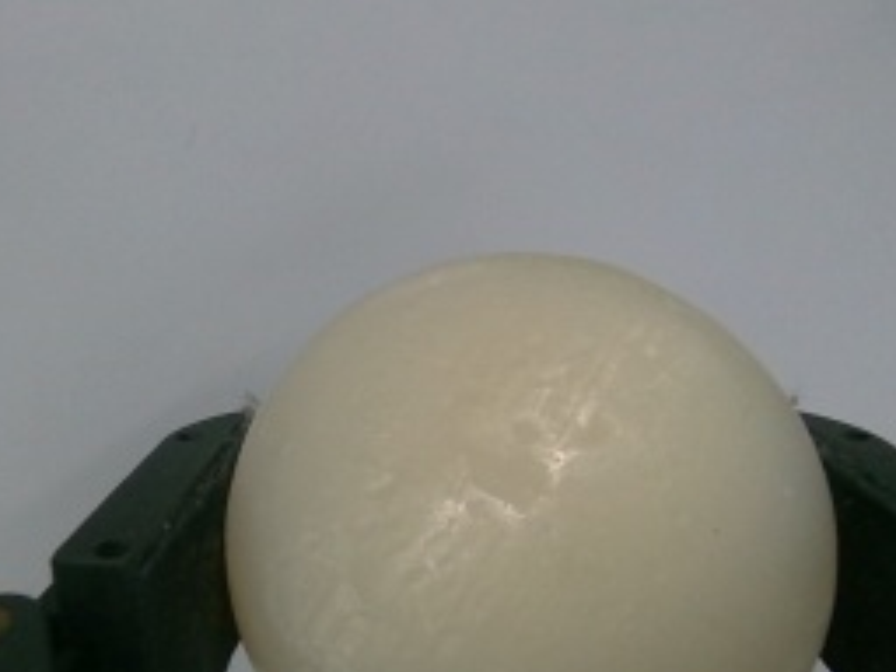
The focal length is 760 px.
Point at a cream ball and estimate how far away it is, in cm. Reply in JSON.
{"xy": [533, 530], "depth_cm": 6.7}
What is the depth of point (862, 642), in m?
0.079
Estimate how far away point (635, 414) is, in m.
0.071
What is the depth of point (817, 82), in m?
0.218
